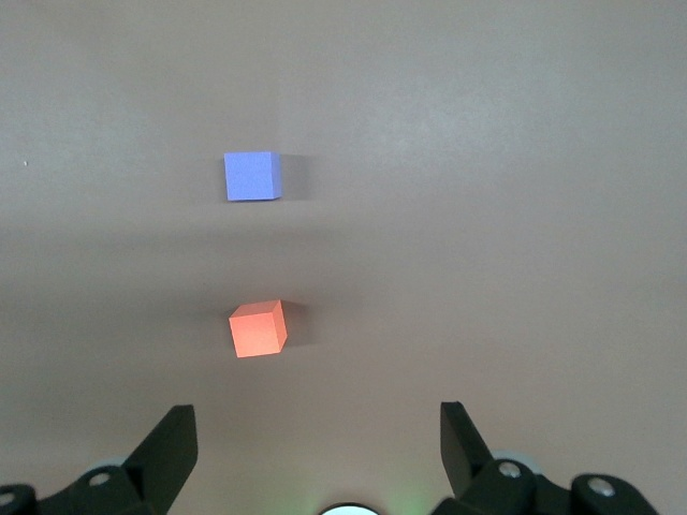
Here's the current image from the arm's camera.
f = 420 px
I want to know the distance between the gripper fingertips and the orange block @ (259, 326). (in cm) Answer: approximately 42.4 cm
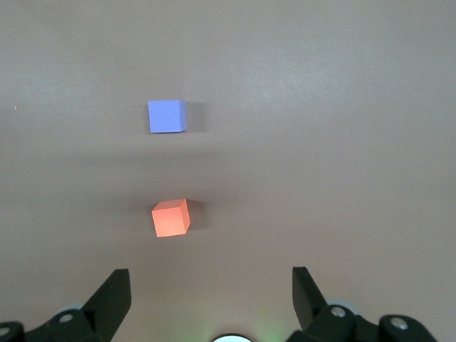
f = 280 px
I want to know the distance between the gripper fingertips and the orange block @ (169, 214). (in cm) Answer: approximately 42.3 cm
